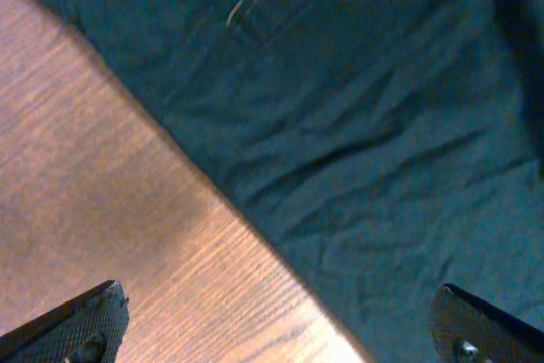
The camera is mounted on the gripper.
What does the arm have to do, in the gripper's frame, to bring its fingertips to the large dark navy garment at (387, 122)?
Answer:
0.068 m to the right, 0.019 m up and 0.130 m forward in the gripper frame.
